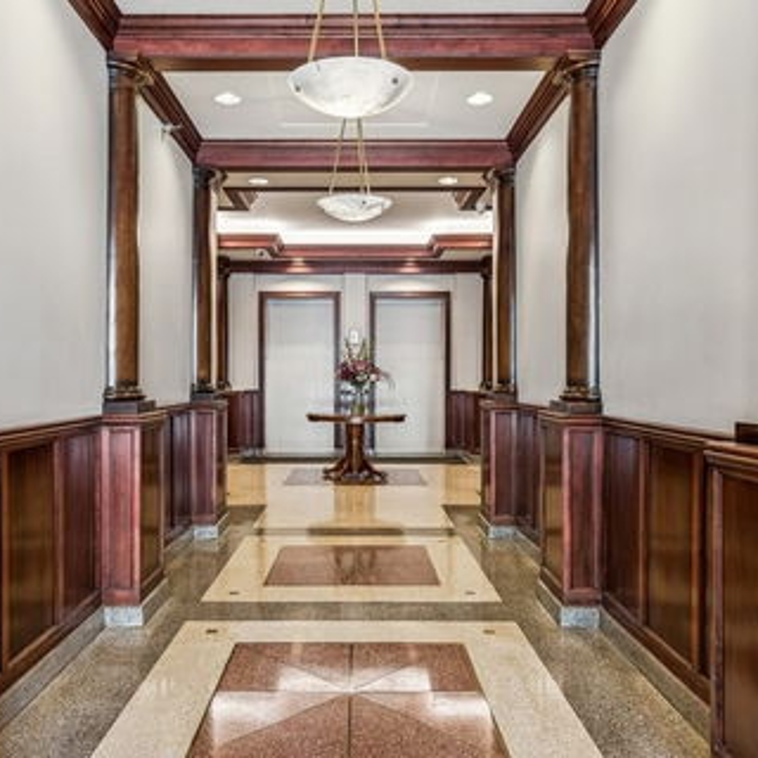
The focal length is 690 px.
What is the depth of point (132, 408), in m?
3.485
